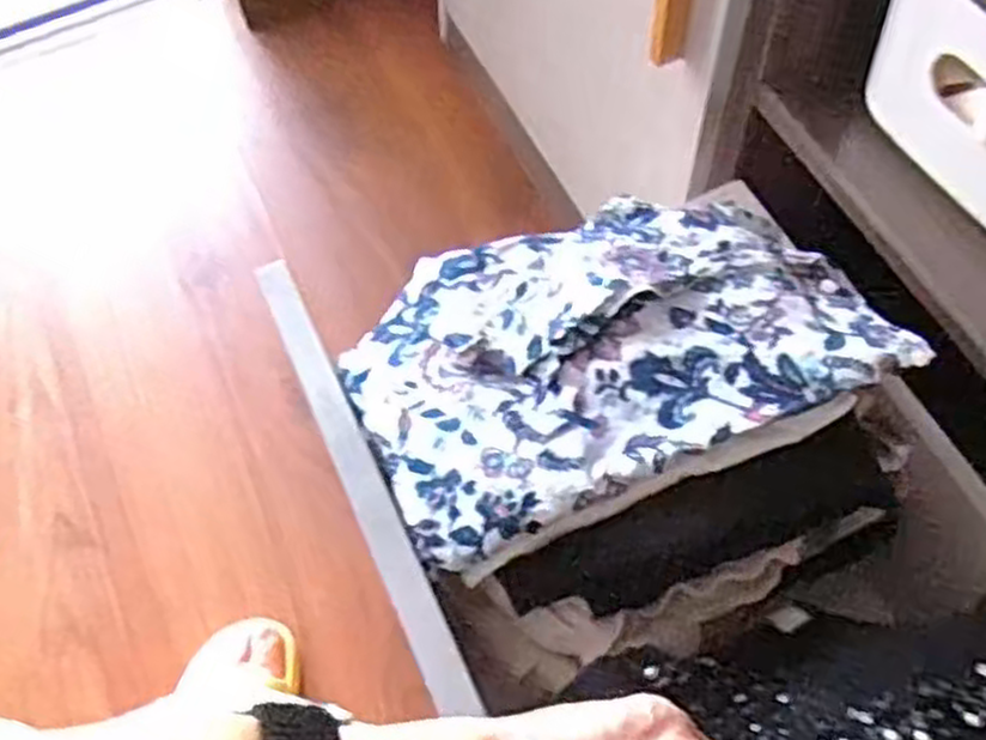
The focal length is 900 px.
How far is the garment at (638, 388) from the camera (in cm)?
48.6
